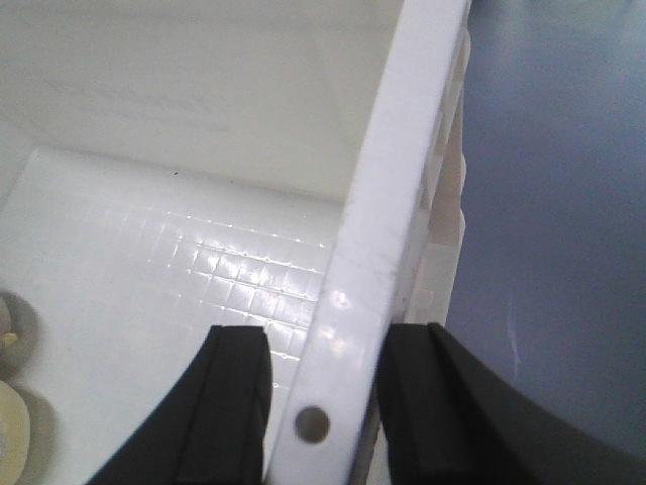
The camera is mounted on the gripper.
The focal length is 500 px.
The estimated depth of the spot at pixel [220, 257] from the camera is 35.6 cm.
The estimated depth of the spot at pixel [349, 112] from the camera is 26.5 cm.
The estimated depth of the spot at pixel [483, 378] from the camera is 8.6 cm.
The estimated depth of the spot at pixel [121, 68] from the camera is 29.3 cm.
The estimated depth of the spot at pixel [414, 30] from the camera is 11.9 cm.
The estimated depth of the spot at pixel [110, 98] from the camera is 32.9 cm.
